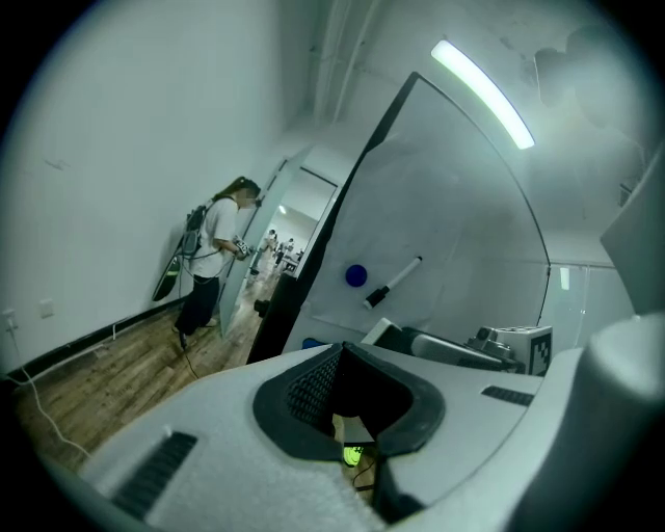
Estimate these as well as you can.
**the depth at the point at (472,326)? No need to be exact. Tell me briefly.**
Approximately 279 mm.

**the depth at the point at (253,214)? No need to be exact. Tell me briefly.**
Approximately 2028 mm.

**the depth at the point at (421,249)? No need to be exact. Tell me briefly.**
Approximately 231 mm.

**the depth at the point at (311,346)? No need to be exact. Tell me briefly.**
Approximately 201 mm.

**the depth at the point at (288,206)? No need to be exact. Tell me briefly.**
Approximately 2244 mm.

**the depth at the point at (282,246)? No need to be exact. Tell me briefly.**
Approximately 2591 mm.

**Estimate the real-world distance between the point at (447,144) and the point at (311,346). No need to be exact. Answer in a sentence.**
I'd say 455 mm.

**Quick check: how far is the point at (288,206) from the point at (253,214)? No need to be exact. Tell me briefly.**
Looks like 536 mm.

